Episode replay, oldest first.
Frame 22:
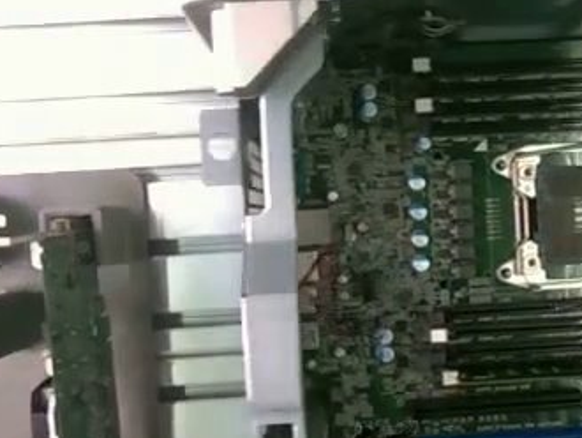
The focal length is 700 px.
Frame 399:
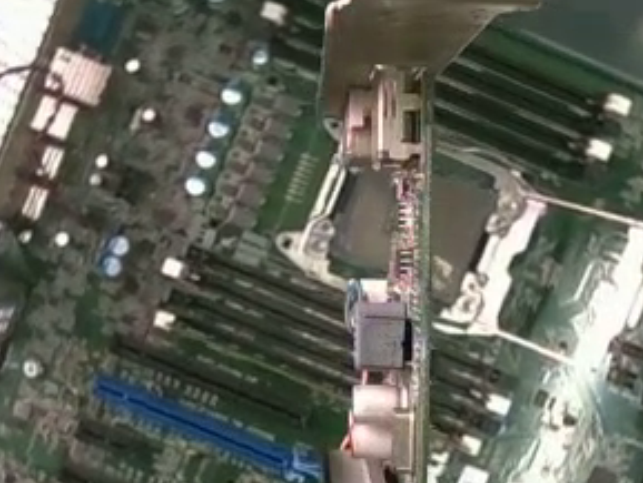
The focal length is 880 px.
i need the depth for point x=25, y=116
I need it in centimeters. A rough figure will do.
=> ~36 cm
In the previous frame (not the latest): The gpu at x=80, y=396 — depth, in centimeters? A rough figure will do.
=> ~32 cm
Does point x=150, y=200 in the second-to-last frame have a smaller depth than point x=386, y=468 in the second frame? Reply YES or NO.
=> NO
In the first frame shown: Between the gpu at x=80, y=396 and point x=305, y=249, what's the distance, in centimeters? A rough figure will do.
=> ~12 cm
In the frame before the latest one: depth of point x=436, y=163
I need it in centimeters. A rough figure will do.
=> ~36 cm
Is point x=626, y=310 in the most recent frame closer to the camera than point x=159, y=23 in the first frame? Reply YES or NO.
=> YES
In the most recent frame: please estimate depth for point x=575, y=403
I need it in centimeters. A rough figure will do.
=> ~38 cm
